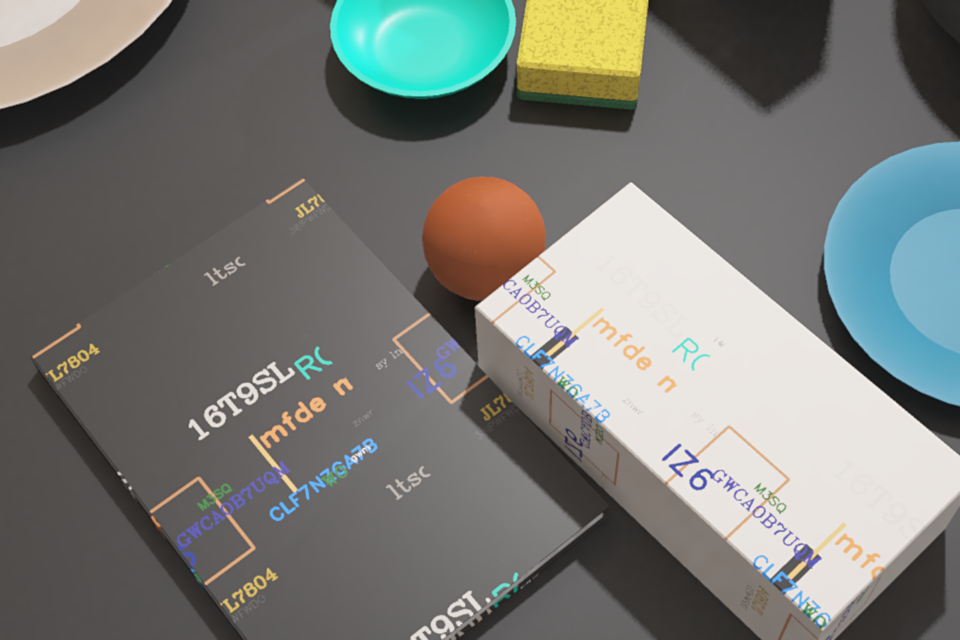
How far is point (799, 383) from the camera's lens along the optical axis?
610 millimetres

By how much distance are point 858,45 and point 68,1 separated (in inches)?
16.41

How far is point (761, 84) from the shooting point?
76.1 cm

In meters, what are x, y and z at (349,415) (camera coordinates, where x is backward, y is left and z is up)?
(-0.658, 0.057, -0.042)

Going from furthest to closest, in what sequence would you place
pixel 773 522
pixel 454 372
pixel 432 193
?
pixel 432 193 > pixel 454 372 > pixel 773 522

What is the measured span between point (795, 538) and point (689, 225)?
0.194 metres

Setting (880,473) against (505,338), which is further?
(505,338)

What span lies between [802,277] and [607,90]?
13.5 cm

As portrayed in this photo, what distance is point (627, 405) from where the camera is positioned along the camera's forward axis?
60.7 centimetres

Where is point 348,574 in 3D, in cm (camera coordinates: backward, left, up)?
(-62.1, 5.5, -10.6)

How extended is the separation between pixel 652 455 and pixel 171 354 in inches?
8.92

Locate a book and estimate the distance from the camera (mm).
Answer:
(317, 437), 653 mm

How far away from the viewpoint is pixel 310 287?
692 millimetres

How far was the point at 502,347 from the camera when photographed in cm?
63.8

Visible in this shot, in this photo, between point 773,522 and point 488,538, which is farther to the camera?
point 488,538

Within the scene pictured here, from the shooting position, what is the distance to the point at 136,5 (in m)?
0.779

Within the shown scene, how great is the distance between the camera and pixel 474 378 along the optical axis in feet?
2.183

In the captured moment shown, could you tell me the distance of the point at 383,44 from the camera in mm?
776

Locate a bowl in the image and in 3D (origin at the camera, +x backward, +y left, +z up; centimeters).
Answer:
(422, 42), at (-77.6, 3.0, 14.4)
